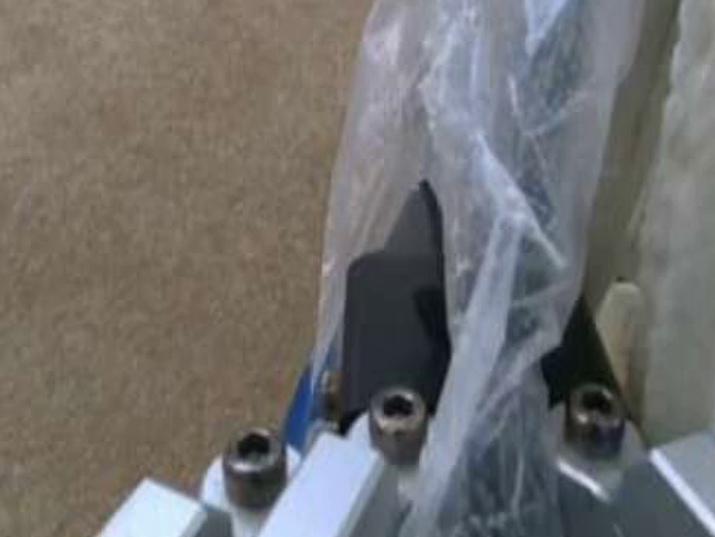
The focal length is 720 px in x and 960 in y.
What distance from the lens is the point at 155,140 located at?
42.1cm

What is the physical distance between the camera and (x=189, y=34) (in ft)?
1.49

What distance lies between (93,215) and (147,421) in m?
0.09

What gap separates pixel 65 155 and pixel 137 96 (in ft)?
0.16

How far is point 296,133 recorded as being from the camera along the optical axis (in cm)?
44.5

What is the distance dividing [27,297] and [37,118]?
3.34 inches

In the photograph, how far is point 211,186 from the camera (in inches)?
16.44

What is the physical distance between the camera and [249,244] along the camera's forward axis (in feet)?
1.34

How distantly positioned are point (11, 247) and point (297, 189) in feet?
0.51

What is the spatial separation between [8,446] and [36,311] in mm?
54

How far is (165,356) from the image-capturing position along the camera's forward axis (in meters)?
0.38

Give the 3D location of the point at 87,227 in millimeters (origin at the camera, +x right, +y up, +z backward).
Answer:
(-145, 17, -392)

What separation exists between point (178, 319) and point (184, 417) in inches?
1.59

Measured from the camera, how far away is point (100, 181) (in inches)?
15.92

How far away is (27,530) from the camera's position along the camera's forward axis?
33.3 cm

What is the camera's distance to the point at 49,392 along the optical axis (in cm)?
35.7

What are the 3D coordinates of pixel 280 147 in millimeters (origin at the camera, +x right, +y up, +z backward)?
(-46, 55, -437)

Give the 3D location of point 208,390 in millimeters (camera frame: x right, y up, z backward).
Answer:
(-76, -47, -374)
